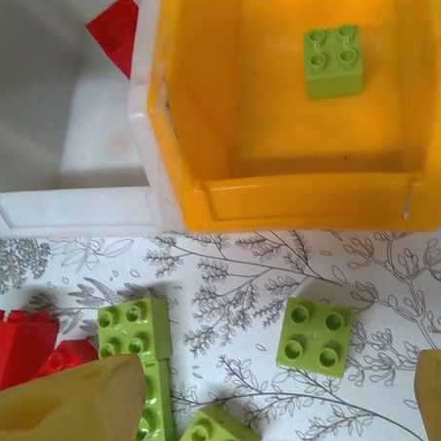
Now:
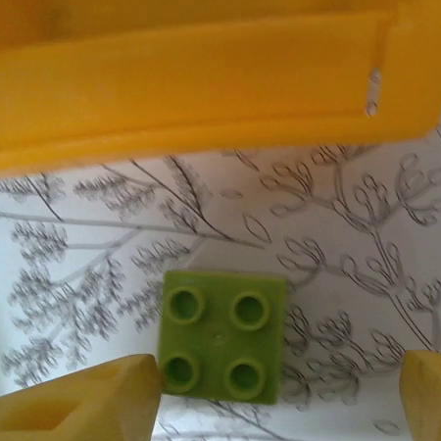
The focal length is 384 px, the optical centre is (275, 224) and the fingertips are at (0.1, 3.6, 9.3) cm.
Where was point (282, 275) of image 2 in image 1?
[352, 304]
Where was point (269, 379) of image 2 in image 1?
[340, 362]
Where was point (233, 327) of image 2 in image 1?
[324, 330]
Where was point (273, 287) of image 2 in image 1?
[347, 311]
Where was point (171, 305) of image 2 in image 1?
[291, 314]
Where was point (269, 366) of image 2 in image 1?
[341, 354]
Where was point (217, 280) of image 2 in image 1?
[317, 304]
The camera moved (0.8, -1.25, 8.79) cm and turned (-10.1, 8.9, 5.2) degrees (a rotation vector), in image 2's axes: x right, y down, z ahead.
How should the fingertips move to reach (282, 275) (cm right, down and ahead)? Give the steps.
Match in image 1: (352, 304)
Lens distortion: small
With the camera's turn undone = (352, 304) rotated by (10.1, -8.9, -5.2) degrees = (294, 230)
Parallax in y = 230 − 275 = -45 px
Pixels from centre = 230 − 224 = 6 px
Depth = (focal length × move down − pixels from centre × move ahead) ÷ parallax = (384 × (-1.25) − 6 × 8.79) ÷ (-45) = (-480 − 52.74) ÷ (-45) = -532.74 ÷ (-45) = 11.8 cm
Right of the camera = (x − centre x) × depth ÷ focal length = (282 − 275) × 11.8 ÷ 384 = 0.2 cm
Down from the camera = (y − centre y) × depth ÷ focal length = (275 − 224) × 11.8 ÷ 384 = 1.6 cm
From the fingertips = (right, down, depth) − fingertips = (0.2, 1.6, 11.8) − (0.1, 3.6, 9.3) = (0.1, -2.0, 2.5) cm
Would closing now pinch that exact spot? no
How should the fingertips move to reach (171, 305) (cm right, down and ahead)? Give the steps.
Match in image 1: (291, 314)
Lens distortion: small
With the camera's turn undone = (291, 314) rotated by (10.1, -8.9, -5.2) degrees = (236, 246)
Parallax in x = 236 − 171 = 65 px
Pixels from centre = 236 − 275 = -39 px
Depth = (focal length × move right − pixels from centre × move ahead) ÷ parallax = (384 × 0.8 − (-39) × 8.79) ÷ 65 = (307.2 − (-342.81)) ÷ 65 = 650.01 ÷ 65 = 10.0 cm
Right of the camera = (x − centre x) × depth ÷ focal length = (171 − 275) × 10.0 ÷ 384 = -2.7 cm
Down from the camera = (y − centre y) × depth ÷ focal length = (305 − 224) × 10.0 ÷ 384 = 2.1 cm
From the fingertips = (right, down, depth) − fingertips = (-2.7, 2.1, 10.0) − (0.1, 3.6, 9.3) = (-2.8, -1.5, 0.7) cm
Would closing now pinch that exact spot? maybe
